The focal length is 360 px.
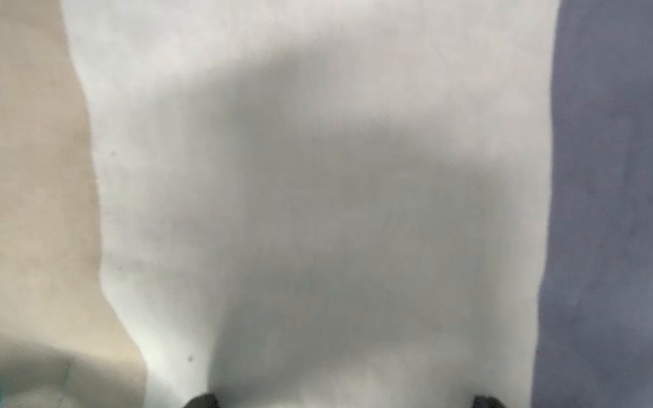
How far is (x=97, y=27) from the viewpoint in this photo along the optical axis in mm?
77

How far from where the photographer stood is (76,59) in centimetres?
8.3

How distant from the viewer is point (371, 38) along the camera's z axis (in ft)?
0.248

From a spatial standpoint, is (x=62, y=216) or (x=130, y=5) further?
(x=62, y=216)

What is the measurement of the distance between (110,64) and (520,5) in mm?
90

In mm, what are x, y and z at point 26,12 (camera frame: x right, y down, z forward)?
(-58, -35, 76)

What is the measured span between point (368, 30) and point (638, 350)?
0.322 feet

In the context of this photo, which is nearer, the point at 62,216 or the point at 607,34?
the point at 607,34

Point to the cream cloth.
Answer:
[293, 118]

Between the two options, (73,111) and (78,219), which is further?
(78,219)

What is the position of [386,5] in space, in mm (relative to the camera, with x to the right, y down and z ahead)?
(12, -37, 73)

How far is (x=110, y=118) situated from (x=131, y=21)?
26 mm

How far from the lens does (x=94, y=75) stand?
8.7 centimetres

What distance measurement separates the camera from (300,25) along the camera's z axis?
0.075 meters

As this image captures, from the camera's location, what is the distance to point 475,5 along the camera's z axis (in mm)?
73

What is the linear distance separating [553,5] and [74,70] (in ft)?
0.357

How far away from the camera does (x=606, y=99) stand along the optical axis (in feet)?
0.254

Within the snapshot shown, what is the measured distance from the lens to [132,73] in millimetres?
81
